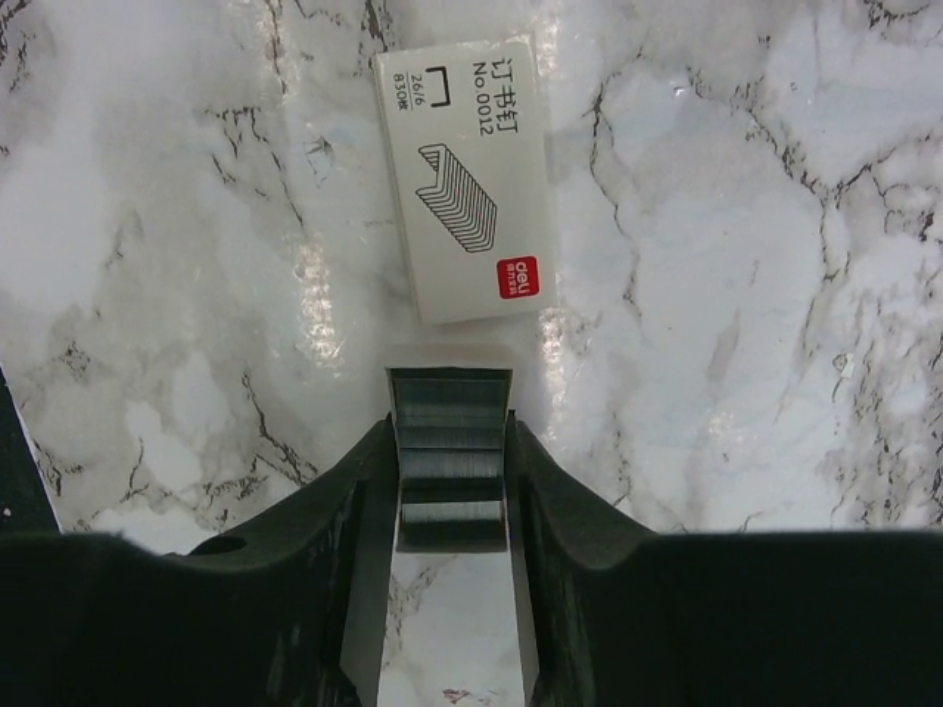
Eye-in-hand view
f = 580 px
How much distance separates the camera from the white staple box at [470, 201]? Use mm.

117 millimetres

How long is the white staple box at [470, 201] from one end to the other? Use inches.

2.1 inches

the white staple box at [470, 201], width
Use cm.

3.0 centimetres

